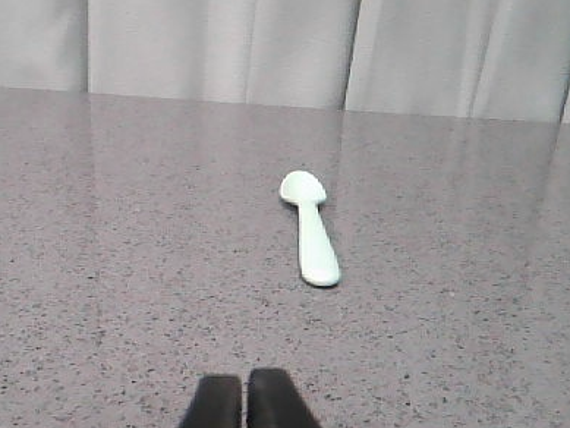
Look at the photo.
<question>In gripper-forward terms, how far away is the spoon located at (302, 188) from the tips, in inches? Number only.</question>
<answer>15.2</answer>
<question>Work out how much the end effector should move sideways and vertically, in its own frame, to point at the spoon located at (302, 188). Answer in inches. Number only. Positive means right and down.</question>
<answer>(2.0, 3.3)</answer>
